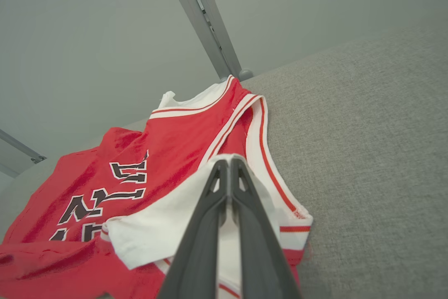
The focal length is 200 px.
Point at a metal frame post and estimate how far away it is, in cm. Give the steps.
Position in the image: (213, 41)
Opposite edges: (202, 45), (227, 32)
Span in the image = sqrt((227 - 202)^2 + (45 - 32)^2) = 28 px
True span ≈ 7.2 cm
Depth = focal length * true span / span in the image = 200 * 7.2 / 28 = 51.4 cm
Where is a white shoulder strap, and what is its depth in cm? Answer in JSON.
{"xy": [164, 224], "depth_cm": 14.3}
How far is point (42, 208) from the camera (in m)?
0.294
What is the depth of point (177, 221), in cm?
14.3
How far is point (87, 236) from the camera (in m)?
0.195
